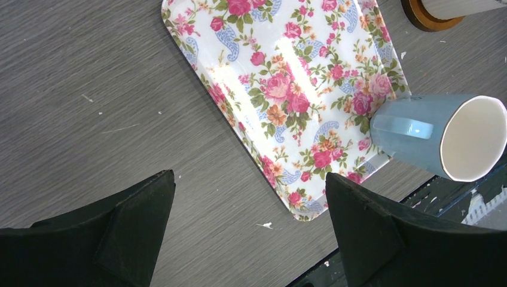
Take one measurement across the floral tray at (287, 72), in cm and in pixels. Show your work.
Real size ≈ 21.5 cm
Edges: (225, 118), (381, 15)
Size in pixels = sqrt((381 - 225)^2 + (118 - 15)^2) = 187 px
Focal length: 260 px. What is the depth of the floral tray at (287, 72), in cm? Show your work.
Distance = focal length * real size / size in pixels = 260 * 21.5 / 187 = 29.9 cm
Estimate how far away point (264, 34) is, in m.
0.275
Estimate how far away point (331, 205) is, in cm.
13.8
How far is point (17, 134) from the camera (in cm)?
24.0
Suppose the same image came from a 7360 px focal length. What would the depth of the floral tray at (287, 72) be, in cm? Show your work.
Distance = focal length * real size / size in pixels = 7360 * 21.5 / 187 = 846.2 cm
